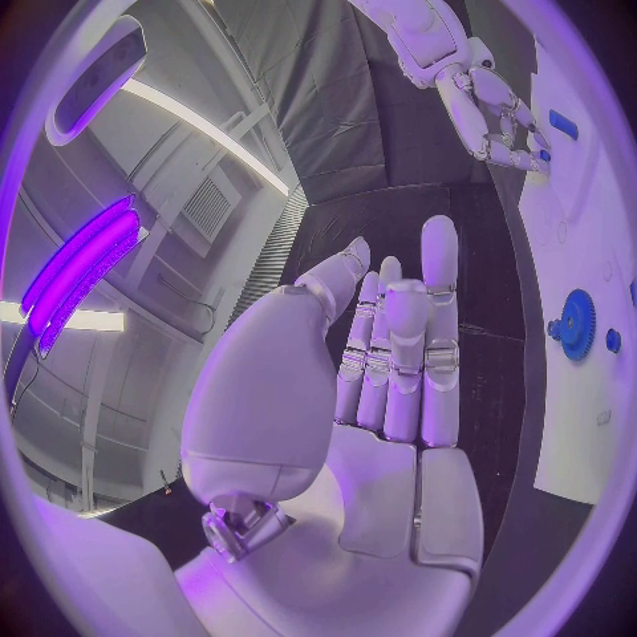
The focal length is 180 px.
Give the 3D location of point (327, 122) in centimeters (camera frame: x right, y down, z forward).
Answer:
(3.6, -99.2, 87.8)

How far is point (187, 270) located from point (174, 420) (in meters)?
1.20

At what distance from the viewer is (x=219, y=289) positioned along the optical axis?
5.492ft

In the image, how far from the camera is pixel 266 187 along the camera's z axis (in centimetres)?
193.9

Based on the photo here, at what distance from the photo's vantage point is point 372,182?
41.63 inches

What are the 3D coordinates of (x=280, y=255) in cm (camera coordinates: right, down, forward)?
(-30.0, -37.9, 127.5)

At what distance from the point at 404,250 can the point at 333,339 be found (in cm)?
50.6

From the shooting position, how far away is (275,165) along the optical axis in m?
2.12

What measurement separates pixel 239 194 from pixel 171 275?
1.01 meters

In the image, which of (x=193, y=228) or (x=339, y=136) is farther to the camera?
(x=193, y=228)

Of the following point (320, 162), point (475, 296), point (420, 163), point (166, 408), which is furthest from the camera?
point (166, 408)

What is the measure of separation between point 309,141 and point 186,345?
1.79 m

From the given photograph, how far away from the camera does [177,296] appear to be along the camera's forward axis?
142.9cm

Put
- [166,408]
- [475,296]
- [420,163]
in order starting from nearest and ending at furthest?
[475,296] → [420,163] → [166,408]

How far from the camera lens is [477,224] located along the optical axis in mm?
694

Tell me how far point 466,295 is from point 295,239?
3.624ft

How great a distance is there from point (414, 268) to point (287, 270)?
0.78 metres

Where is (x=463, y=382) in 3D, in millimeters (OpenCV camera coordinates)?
(565, 201, 568)

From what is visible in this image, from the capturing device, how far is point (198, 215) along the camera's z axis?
4.675 ft

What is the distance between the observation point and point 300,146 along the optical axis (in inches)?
40.74

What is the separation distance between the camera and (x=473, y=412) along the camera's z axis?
0.51 metres

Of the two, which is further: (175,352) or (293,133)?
(175,352)

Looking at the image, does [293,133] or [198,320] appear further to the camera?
[198,320]
